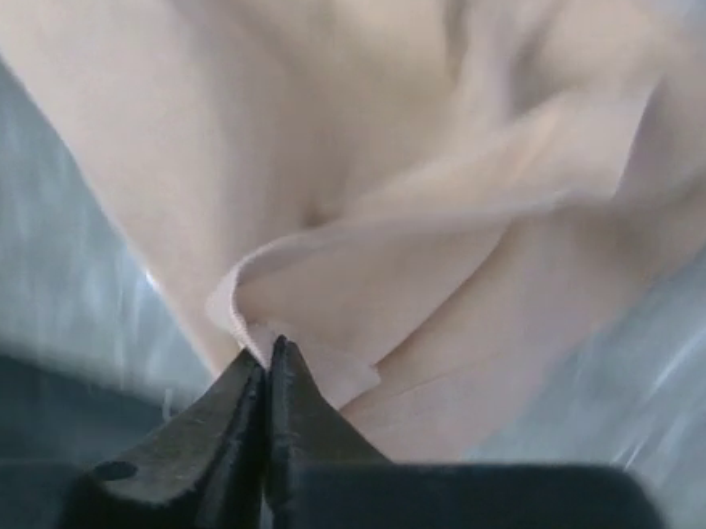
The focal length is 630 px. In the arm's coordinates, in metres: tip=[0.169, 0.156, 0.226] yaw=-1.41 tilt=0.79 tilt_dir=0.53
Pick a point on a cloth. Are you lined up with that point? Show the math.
Cloth: pixel (404, 135)
Spot straight below the gripper: (406, 267)
Error right in the picture ≈ -0.013 m
Error up in the picture ≈ 0.065 m
Picture right, in the arm's axes = (cos(yaw), sin(yaw)) = (cos(-1.41), sin(-1.41)) = (0.160, -0.987)
Picture up, in the arm's axes = (-sin(yaw), cos(yaw)) = (0.987, 0.160)
Move = error right × picture right + error up × picture up = -0.013 × (0.160, -0.987) + 0.065 × (0.987, 0.160) = (0.062, 0.023) m
Target = tip + move = (0.169, 0.156) + (0.062, 0.023) = (0.231, 0.179) m
Length of the move = √(0.062² + 0.023²) = 0.066 m
Lined up (within 0.02 m)? 0.066 ≥ 0.02, so no
